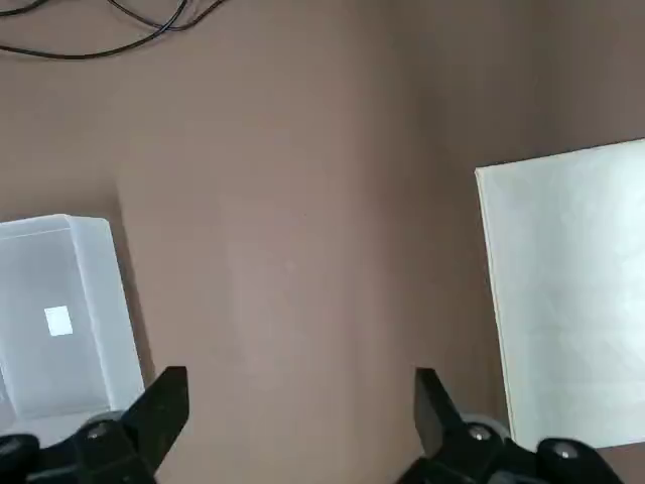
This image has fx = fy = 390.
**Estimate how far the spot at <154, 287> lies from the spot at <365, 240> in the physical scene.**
~33.6 cm

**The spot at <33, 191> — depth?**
~59.7 cm

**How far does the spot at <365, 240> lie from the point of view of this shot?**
~59.4 cm

